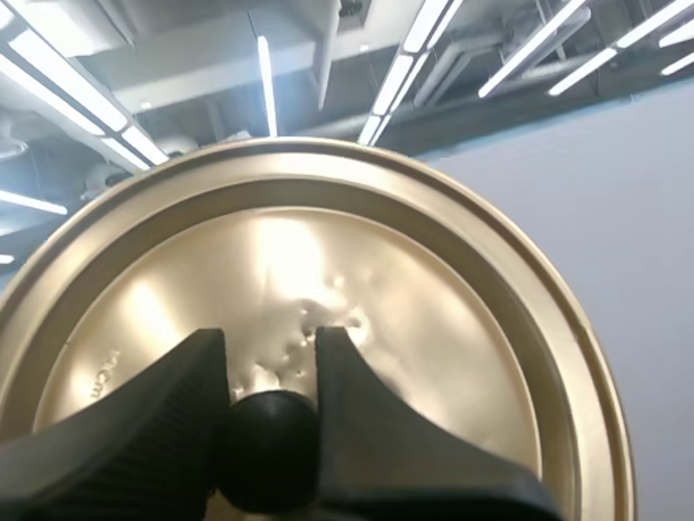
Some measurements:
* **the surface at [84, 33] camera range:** 2.26 m
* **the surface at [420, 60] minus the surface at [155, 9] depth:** 1.17 m
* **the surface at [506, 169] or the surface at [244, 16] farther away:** the surface at [244, 16]
